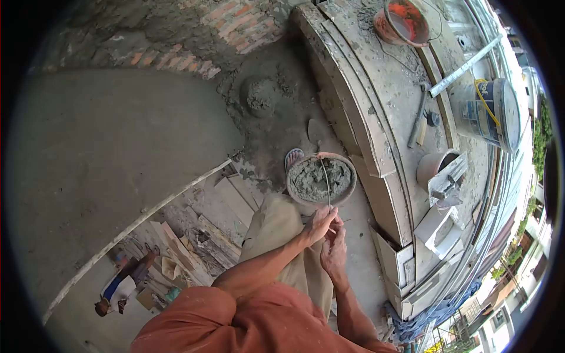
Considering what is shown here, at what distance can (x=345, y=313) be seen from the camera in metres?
0.36

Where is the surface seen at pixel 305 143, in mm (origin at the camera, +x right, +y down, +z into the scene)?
(141, -224, 1028)

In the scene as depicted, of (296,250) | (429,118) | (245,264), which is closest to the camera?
(245,264)

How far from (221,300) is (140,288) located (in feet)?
12.34

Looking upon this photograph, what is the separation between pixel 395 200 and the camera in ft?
2.32

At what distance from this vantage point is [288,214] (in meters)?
0.66

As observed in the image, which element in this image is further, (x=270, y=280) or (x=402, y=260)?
(x=402, y=260)

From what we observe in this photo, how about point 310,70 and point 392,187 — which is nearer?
point 392,187

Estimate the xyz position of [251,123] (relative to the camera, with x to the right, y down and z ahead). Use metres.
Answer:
(-0.178, -0.348, 1.035)

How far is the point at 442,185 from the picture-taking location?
0.46 meters

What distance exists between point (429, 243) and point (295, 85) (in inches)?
42.56

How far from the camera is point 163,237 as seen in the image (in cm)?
151.2

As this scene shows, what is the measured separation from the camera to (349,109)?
2.121 ft

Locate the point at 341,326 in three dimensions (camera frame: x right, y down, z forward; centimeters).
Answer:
(16.2, 38.6, 35.0)

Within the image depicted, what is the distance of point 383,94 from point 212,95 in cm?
85.1

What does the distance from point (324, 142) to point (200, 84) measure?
775mm

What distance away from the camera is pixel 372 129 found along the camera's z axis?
61.3 centimetres

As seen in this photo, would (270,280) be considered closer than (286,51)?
Yes

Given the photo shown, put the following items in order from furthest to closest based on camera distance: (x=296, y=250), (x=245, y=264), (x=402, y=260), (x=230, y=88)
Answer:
(x=230, y=88)
(x=402, y=260)
(x=296, y=250)
(x=245, y=264)

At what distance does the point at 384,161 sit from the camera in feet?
2.11

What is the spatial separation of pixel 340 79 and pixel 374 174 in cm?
41.9

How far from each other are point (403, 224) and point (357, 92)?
655 mm

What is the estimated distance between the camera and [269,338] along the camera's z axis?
173 mm
